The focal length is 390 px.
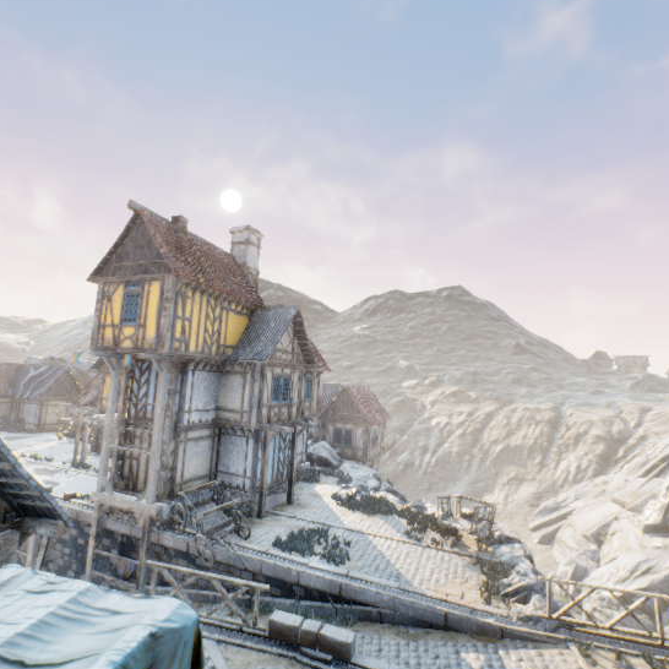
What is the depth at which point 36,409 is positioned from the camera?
113ft

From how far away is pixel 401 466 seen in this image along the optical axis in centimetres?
5509

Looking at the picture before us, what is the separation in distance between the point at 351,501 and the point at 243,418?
7.43 meters

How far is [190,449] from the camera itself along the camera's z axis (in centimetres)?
1679

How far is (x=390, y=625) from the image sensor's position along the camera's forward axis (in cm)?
1175

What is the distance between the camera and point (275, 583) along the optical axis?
43.8ft

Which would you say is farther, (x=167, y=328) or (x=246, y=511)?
(x=246, y=511)

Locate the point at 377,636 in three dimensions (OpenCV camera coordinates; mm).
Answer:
(1188, 8601, 11262)

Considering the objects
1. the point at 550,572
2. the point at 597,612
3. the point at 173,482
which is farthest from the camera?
the point at 550,572

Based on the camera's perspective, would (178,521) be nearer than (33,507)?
No

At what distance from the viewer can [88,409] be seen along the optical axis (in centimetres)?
2890

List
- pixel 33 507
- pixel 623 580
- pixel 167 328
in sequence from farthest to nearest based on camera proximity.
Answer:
1. pixel 623 580
2. pixel 167 328
3. pixel 33 507

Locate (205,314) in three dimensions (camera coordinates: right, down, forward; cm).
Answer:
(-567, -88, 1669)

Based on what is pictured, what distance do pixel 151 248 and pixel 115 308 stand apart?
2.89 m

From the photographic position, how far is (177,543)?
14.5m

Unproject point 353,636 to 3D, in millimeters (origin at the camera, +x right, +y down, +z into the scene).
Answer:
(394, 6904, 9004)

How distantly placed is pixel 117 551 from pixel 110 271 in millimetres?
11601

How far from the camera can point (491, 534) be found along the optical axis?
1732cm

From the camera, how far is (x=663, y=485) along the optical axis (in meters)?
33.4

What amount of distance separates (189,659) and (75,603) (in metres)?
1.72

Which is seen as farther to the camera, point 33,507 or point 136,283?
point 136,283

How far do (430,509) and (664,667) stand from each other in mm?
10966

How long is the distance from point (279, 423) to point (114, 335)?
8.52m
